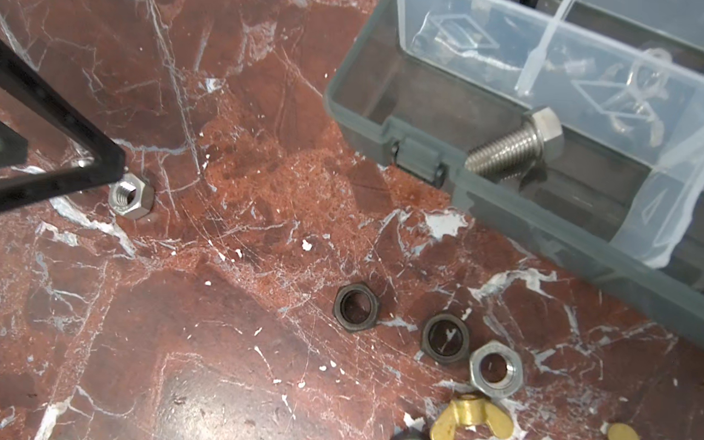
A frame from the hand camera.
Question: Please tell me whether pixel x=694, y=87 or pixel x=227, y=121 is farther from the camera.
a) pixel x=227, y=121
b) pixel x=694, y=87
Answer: a) pixel x=227, y=121

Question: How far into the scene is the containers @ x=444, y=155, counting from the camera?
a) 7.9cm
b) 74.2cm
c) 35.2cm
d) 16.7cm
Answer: d) 16.7cm

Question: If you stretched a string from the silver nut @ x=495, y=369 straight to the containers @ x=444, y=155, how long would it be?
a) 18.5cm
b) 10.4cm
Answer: b) 10.4cm

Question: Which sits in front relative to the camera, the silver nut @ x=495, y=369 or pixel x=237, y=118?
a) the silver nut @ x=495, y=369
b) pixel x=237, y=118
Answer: a) the silver nut @ x=495, y=369

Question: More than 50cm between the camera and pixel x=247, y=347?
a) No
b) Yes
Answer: a) No

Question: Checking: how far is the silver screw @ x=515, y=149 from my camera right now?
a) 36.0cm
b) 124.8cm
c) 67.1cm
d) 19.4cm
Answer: d) 19.4cm

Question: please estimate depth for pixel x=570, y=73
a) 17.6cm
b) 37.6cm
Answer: a) 17.6cm

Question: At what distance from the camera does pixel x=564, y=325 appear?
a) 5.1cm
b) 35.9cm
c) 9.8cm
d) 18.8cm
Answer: d) 18.8cm

